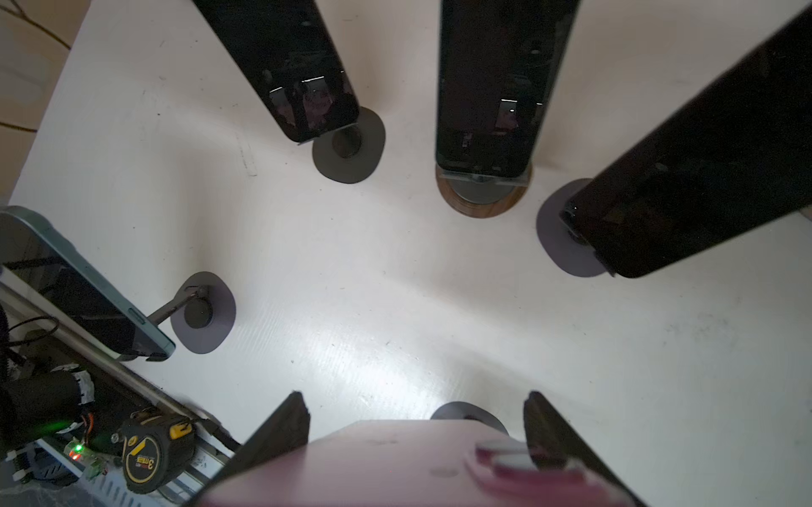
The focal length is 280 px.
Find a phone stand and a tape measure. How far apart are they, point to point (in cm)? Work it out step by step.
Phone stand: at (348, 150), depth: about 30.6 cm
Tape measure: at (159, 437), depth: about 28.4 cm
Offset in the image plane: about 33.1 cm
Depth offset = 30.6 - 28.4 = 2.2 cm
Distance = sqrt(offset in the image plane^2 + depth offset^2) = sqrt(33.1^2 + 2.2^2) = 33.2 cm
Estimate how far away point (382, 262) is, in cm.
29.7
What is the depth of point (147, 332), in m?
0.237
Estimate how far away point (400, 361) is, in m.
0.284
